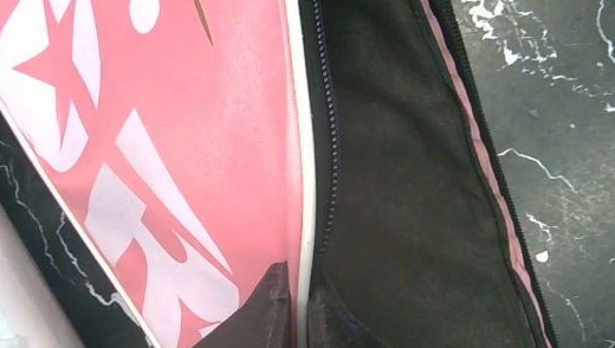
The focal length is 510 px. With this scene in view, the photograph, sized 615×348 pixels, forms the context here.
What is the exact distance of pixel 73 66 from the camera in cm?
24.9

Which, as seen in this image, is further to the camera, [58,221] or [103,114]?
[58,221]

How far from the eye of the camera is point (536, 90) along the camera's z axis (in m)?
0.246

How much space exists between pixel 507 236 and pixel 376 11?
0.413 ft

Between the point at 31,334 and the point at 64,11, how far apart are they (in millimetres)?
158

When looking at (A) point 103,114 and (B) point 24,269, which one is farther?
(B) point 24,269

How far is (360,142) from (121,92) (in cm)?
11.5

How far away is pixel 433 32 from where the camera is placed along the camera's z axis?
0.251m

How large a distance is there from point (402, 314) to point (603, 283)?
0.098 metres

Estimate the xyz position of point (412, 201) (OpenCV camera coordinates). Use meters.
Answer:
(0.051, 0.014, 0.251)

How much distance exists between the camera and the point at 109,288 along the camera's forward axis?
282 millimetres

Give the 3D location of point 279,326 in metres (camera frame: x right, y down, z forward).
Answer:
(-0.005, 0.029, 0.096)

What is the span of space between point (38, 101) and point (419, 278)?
207mm

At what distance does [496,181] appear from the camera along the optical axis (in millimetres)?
249

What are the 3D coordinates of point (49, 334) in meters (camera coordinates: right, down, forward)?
(-0.132, 0.082, 0.254)

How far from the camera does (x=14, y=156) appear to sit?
0.288 m

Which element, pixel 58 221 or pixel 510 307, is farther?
pixel 58 221

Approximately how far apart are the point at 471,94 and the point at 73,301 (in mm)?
242

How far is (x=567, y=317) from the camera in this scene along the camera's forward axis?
24.7 cm

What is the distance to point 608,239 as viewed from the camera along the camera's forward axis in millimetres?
243

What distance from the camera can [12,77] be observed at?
10.22 inches
